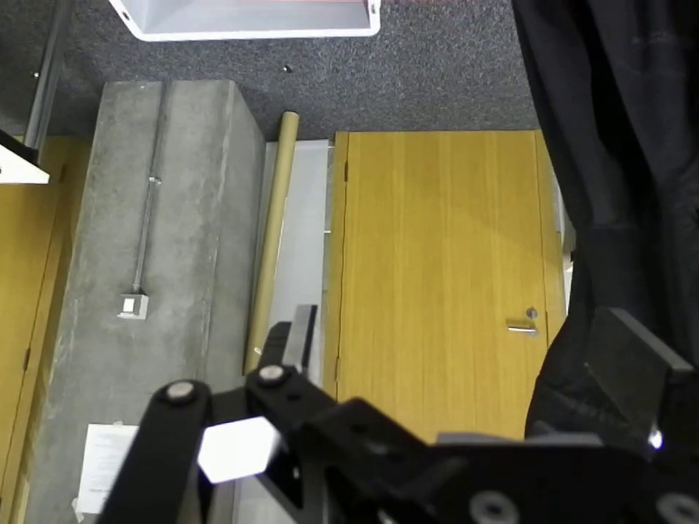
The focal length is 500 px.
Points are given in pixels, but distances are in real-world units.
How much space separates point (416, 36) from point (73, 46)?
1.331 metres

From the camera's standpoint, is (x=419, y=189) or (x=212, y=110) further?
(x=419, y=189)

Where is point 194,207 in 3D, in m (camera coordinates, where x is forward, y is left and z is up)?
(1.998, 0.621, 0.220)

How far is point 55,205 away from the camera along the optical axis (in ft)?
8.467

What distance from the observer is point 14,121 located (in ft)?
8.201

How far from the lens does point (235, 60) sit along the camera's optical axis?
2003 mm

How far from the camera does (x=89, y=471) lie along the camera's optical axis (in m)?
1.767

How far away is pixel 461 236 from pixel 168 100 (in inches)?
56.22

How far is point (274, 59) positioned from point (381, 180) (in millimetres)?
758

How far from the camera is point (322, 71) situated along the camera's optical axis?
2055mm

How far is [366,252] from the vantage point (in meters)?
2.355

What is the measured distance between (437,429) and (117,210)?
1.605m

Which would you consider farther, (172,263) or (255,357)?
(255,357)

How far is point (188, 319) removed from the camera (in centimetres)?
188.5

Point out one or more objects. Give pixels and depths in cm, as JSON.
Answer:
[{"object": "cardboard tube", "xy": [271, 232], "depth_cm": 232.2}, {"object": "wooden door", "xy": [442, 255], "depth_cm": 231.6}, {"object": "concrete pillar", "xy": [187, 218], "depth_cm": 198.7}]

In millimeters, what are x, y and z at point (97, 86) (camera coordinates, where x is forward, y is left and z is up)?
(2221, 1119, 777)

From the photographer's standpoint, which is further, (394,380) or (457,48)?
(394,380)

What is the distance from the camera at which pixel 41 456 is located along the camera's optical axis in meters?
1.803
